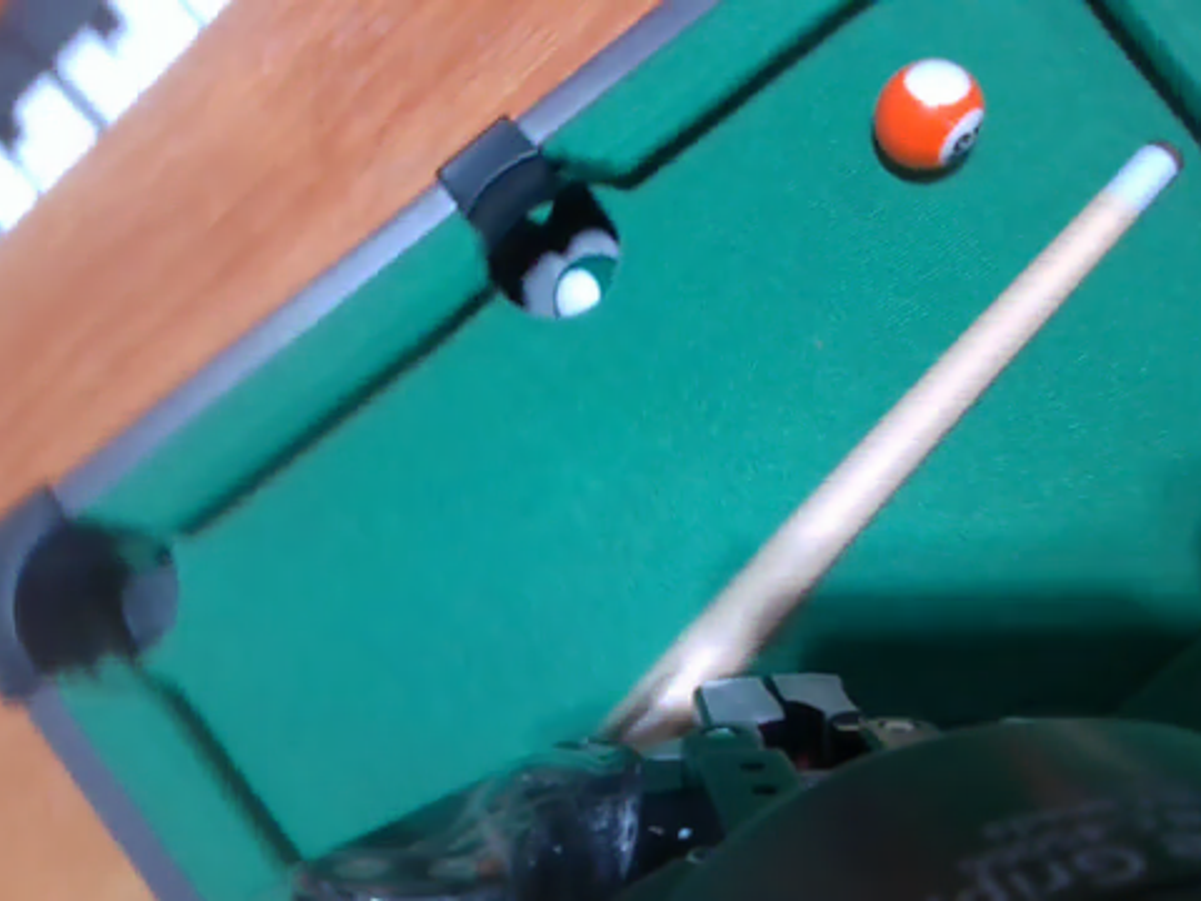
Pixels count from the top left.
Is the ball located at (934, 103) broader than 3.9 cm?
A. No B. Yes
A. No
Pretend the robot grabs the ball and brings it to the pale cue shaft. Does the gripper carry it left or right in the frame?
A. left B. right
A. left
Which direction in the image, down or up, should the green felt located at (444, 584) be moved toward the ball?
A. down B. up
B. up
